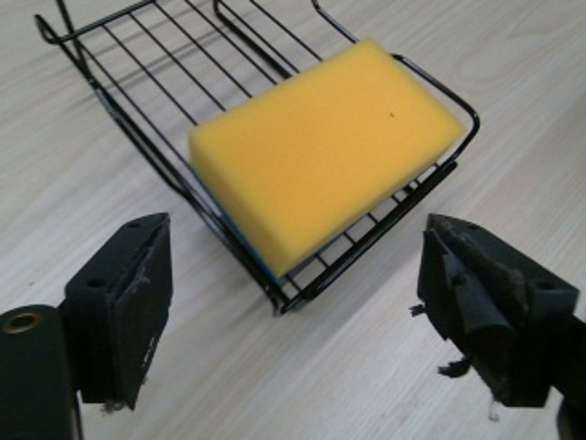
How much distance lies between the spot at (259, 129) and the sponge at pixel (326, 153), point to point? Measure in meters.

0.031 meters.

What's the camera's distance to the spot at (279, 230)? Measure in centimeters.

15.4 centimeters.

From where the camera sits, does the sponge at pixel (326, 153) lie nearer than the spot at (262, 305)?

Yes.

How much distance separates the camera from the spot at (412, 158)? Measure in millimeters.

181 millimeters.

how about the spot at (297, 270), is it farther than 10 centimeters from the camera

Yes.

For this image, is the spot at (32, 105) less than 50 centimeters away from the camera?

Yes.

